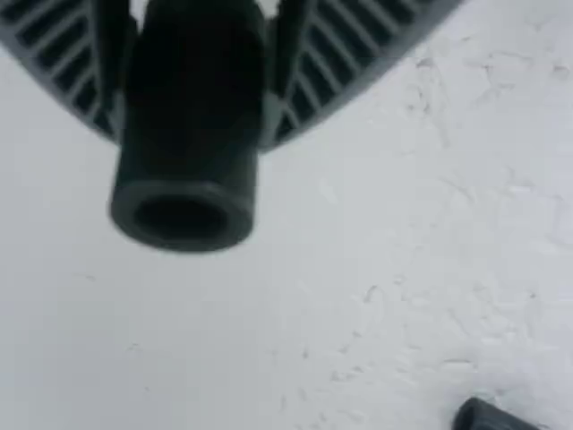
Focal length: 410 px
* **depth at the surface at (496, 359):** 23.7cm.
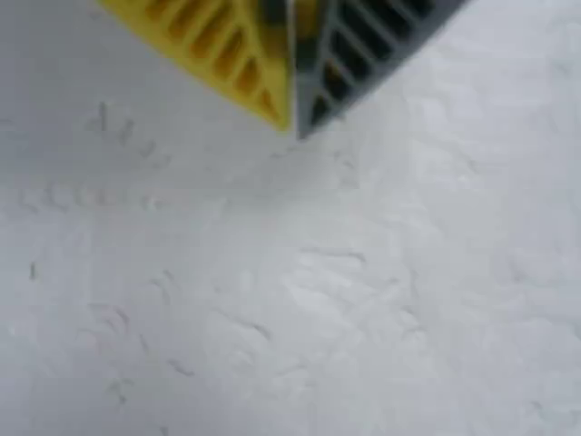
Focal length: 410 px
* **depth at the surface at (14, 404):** 14.6cm.
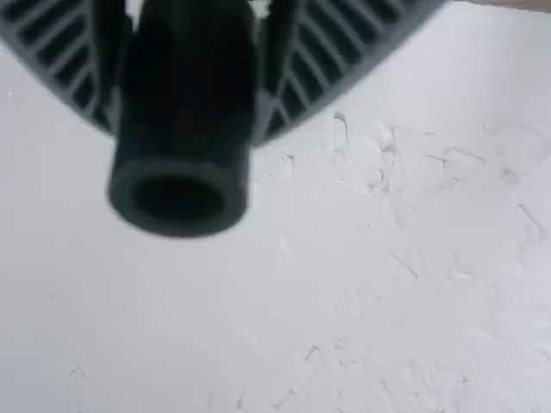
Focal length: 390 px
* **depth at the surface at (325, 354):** 26.1cm.
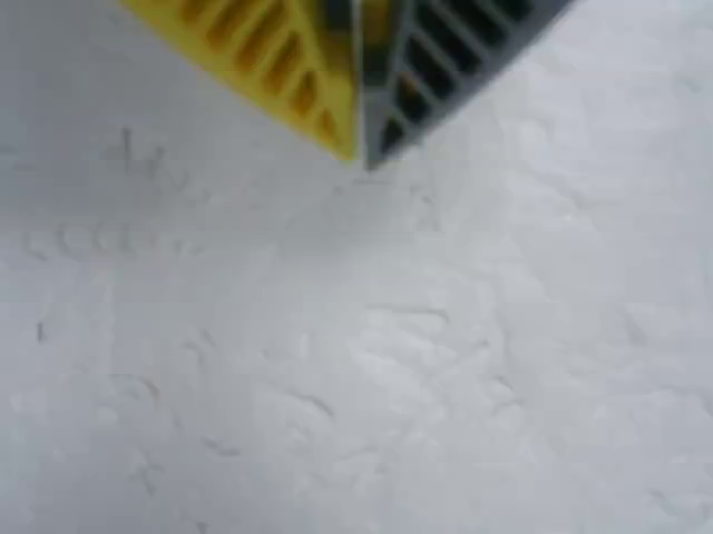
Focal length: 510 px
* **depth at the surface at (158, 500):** 14.9cm.
